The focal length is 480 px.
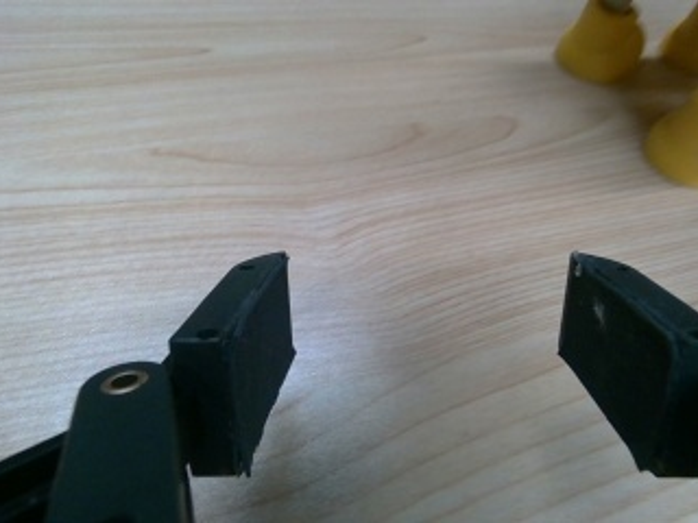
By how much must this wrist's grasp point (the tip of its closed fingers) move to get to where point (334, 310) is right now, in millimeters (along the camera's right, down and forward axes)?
(-21, 6, 25)

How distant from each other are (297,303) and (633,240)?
0.397 feet

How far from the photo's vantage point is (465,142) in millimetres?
184

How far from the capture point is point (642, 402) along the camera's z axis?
72mm

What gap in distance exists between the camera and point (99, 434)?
5.8 centimetres

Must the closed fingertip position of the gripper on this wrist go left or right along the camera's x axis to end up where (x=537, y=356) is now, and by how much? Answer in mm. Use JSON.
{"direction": "right", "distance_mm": 37}

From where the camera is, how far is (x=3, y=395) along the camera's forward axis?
117 mm

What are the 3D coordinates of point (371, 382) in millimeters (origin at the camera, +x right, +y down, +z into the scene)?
(6, 32, 125)

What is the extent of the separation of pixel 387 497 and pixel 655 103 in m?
0.214

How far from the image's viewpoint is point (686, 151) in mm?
175

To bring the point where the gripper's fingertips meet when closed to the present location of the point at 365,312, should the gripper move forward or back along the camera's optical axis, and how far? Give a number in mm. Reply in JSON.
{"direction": "forward", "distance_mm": 25}

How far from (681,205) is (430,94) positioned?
0.359 ft

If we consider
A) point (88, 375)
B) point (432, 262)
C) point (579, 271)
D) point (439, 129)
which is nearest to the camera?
point (579, 271)

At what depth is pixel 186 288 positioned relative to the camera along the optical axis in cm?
13.7

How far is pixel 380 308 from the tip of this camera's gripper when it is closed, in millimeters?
28

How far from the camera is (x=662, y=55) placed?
0.778ft

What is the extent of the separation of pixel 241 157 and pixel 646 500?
0.158 metres

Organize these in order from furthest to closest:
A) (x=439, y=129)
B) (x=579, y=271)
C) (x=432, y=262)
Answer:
(x=439, y=129) > (x=432, y=262) > (x=579, y=271)

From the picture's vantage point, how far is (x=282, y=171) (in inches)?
6.56

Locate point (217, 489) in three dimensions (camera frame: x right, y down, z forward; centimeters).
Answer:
(-2.9, 5.0, 10.6)

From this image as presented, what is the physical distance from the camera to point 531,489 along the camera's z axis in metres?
0.113

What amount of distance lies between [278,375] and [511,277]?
0.088m

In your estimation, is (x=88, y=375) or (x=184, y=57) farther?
(x=184, y=57)

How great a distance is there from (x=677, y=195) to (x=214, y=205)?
0.574 ft

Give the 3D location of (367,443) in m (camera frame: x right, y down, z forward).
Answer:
(0.005, 0.045, 0.116)

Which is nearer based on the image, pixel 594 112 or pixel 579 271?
pixel 579 271

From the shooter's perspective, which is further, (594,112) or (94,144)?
(594,112)
